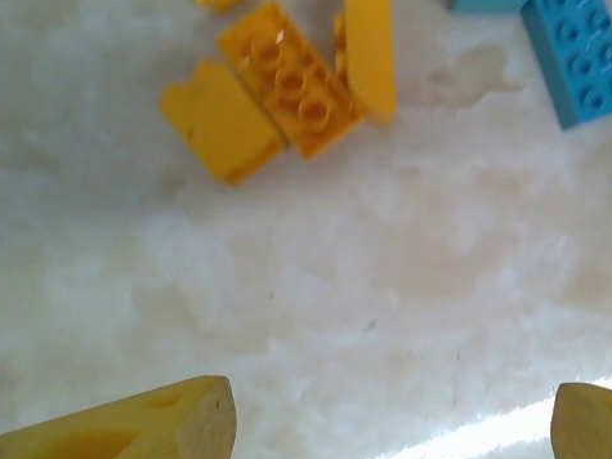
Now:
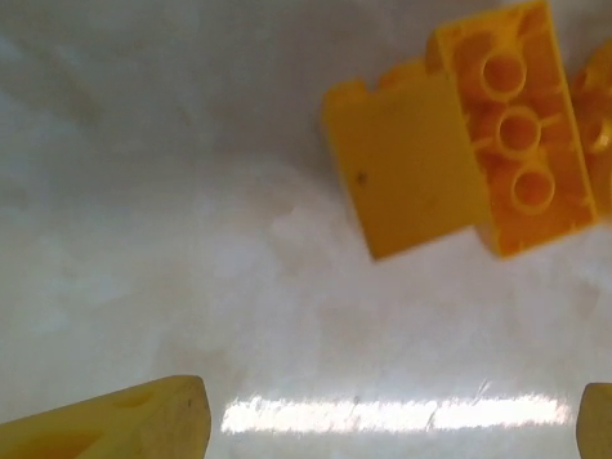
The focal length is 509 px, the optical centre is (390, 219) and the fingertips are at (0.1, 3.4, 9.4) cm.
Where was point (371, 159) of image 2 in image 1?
[193, 121]
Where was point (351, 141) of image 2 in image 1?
[178, 116]
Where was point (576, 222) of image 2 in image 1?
[350, 121]
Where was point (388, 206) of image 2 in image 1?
[212, 145]
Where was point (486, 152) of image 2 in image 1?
[280, 102]
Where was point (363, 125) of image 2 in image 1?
[182, 105]
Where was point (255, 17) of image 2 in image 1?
[126, 77]
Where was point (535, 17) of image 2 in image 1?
[274, 12]
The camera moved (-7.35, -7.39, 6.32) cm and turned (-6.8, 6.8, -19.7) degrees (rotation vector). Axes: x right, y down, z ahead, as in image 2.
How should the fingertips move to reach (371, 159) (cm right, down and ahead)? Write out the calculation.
In image 1: (193, 121)
Lens distortion: small
Without the rotation = (193, 121) rotated by (6.8, -6.8, 19.7) degrees = (172, -27)
Shift in x = 172 − 371 = -199 px
Pixels from centre = 172 − 390 = -218 px
Depth = (focal length × move right − pixels from centre × move ahead) / shift = (509 × (-7.35) − (-218) × 6.32) / (-199) = (-3741.15 − (-1377.76)) / (-199) = -2363.39 / (-199) = 11.9 cm
Right of the camera = (x − centre x) × depth / focal length = (371 − 390) × 11.9 / 509 = -0.4 cm
Down from the camera = (y − centre y) × depth / focal length = (159 − 219) × 11.9 / 509 = -1.4 cm
From the fingertips = (right, down, depth) − fingertips = (-0.4, -1.4, 11.9) − (0.1, 3.4, 9.4) = (-0.5, -4.8, 2.5) cm
Between the fingers? no
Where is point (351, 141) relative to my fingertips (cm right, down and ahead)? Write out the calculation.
In image 1: (178, 116)
Lens distortion: small
Without the rotation = (178, 116) rotated by (6.8, -6.8, 19.7) degrees = (158, -39)
Shift in x = 158 − 351 = -193 px
Pixels from centre = 158 − 390 = -232 px
Depth = (focal length × move right − pixels from centre × move ahead) / shift = (509 × (-7.35) − (-232) × 6.32) / (-193) = (-3741.15 − (-1466.24)) / (-193) = -2274.91 / (-193) = 11.8 cm
Right of the camera = (x − centre x) × depth / focal length = (351 − 390) × 11.8 / 509 = -0.9 cm
Down from the camera = (y − centre y) × depth / focal length = (141 − 219) × 11.8 / 509 = -1.8 cm
From the fingertips = (right, down, depth) − fingertips = (-0.9, -1.8, 11.8) − (0.1, 3.4, 9.4) = (-1.0, -5.2, 2.4) cm
Between the fingers? no
